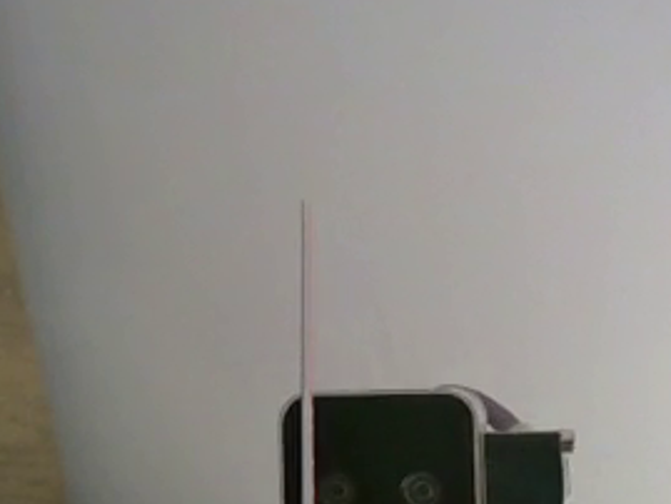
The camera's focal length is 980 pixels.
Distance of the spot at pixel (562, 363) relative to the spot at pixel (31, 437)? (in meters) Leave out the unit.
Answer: 0.370
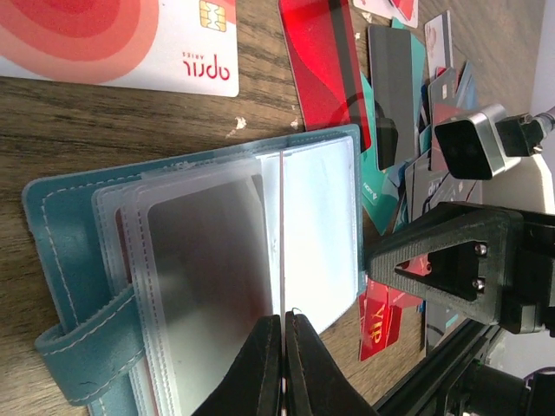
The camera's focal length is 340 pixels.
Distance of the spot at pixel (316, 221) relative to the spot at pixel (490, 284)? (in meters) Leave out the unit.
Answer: 0.117
